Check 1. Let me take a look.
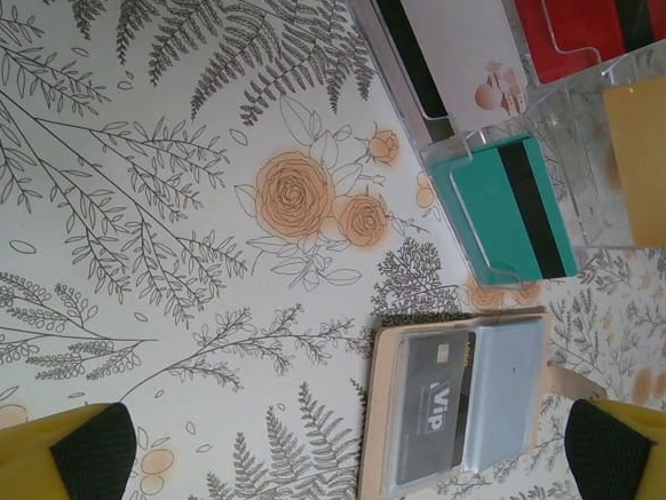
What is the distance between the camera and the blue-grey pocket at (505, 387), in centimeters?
Around 28.6 centimetres.

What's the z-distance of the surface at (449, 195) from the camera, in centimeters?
Around 24.6 centimetres.

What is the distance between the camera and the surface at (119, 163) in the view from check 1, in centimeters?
Around 16.9 centimetres.

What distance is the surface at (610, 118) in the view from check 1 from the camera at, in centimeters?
Around 21.8 centimetres.

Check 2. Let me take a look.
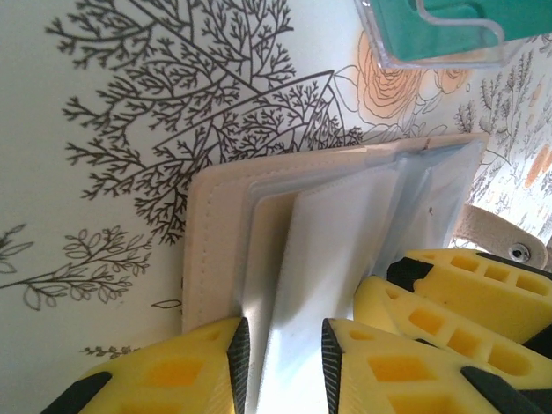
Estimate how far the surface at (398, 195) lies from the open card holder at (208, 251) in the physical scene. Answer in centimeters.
Around 7.5 centimetres.

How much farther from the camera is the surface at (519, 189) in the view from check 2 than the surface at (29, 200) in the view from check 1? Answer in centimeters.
12.4 centimetres.

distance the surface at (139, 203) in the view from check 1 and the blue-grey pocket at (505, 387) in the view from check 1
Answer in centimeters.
Around 24.4 centimetres.

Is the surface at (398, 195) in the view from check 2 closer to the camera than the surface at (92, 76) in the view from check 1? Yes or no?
Yes.

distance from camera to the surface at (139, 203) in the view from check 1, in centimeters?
Around 17.4 centimetres.

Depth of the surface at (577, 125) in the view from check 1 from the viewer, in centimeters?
Around 22.6 centimetres.

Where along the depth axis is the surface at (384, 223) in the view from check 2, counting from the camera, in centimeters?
Around 12.2 centimetres.

